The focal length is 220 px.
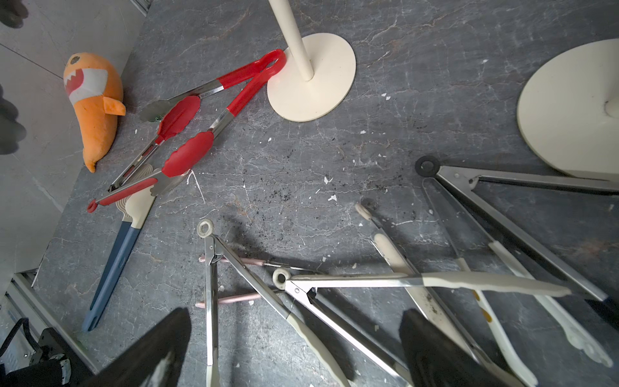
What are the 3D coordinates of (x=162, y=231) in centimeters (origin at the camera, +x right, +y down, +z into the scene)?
(-23.1, 6.0, 37.0)

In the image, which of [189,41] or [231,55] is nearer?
[231,55]

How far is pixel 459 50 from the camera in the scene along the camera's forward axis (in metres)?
0.26

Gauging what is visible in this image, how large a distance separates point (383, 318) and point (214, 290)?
0.20 m

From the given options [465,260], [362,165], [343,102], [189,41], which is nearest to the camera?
[465,260]

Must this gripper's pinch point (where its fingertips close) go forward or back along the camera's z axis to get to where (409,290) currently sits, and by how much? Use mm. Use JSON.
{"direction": "forward", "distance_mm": 110}

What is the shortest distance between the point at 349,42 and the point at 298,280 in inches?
12.44

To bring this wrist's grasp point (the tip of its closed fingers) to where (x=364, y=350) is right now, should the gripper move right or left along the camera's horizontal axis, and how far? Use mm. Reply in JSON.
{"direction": "right", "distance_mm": 64}

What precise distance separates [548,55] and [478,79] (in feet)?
0.21

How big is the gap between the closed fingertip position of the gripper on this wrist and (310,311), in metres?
0.18

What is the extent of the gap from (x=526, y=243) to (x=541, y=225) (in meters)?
0.04

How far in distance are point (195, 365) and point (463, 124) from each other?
1.445 feet

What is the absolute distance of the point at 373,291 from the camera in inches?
9.46

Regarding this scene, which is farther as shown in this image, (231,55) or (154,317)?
(231,55)

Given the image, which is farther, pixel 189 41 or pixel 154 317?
pixel 189 41

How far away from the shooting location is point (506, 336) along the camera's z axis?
18.1 centimetres

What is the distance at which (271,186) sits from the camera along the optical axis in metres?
0.31

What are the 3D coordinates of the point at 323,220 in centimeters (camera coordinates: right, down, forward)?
(3.2, 3.2, 27.6)

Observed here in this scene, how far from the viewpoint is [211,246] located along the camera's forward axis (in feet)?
0.90

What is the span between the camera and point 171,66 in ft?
1.52

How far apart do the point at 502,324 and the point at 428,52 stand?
29.0cm

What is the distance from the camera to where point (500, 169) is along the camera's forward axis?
0.22m

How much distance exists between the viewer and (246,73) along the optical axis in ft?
1.15

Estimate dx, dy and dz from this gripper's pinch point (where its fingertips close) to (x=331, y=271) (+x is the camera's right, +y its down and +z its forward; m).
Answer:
(0.039, 0.036, 0.165)

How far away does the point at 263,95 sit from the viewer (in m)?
0.36

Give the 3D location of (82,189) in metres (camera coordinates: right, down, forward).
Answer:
(-0.485, -0.009, 0.486)

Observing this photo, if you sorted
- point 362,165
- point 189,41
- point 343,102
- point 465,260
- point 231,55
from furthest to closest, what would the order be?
point 189,41
point 231,55
point 343,102
point 362,165
point 465,260
